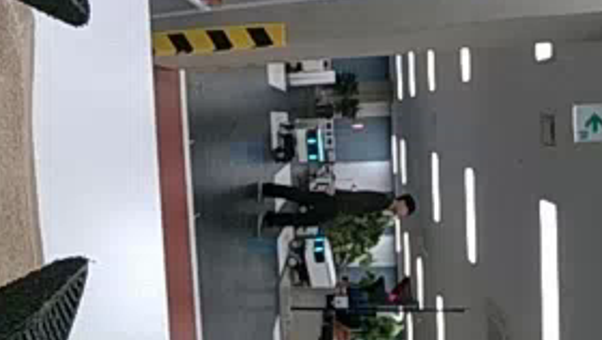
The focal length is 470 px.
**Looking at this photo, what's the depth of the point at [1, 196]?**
30.5 centimeters

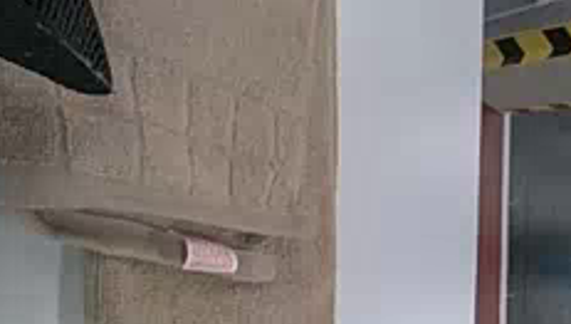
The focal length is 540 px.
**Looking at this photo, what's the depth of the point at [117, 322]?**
23.6 centimeters

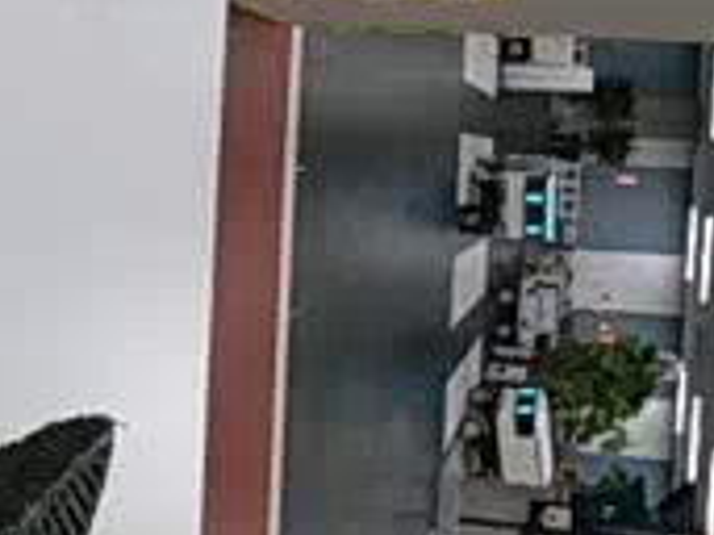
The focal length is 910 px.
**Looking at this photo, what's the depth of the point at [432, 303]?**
604.0 centimeters

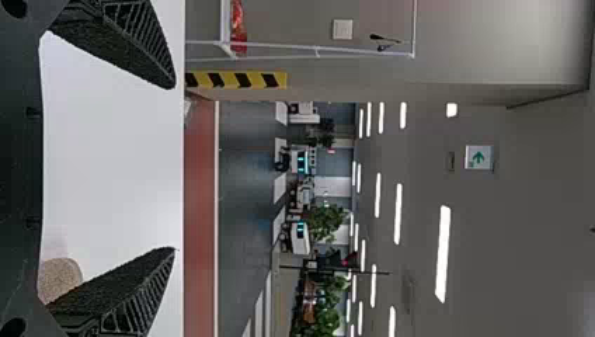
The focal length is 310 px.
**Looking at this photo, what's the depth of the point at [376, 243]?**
836.9 centimeters

